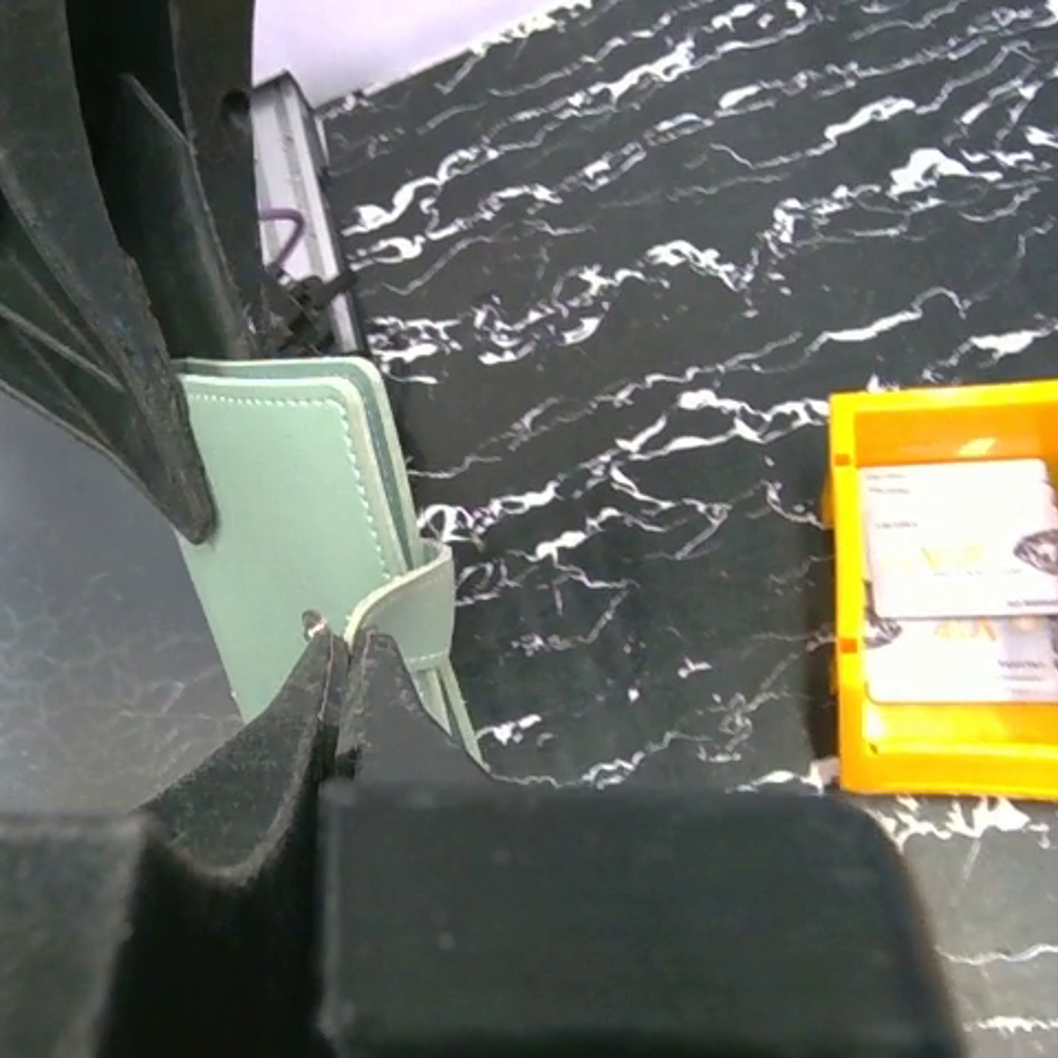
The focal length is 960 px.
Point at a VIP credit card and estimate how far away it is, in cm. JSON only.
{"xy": [966, 538], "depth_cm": 46.8}
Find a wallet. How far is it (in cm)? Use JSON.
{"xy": [318, 552], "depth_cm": 18.5}
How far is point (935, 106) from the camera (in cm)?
57.7
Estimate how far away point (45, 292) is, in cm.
19.5
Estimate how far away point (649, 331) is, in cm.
58.9
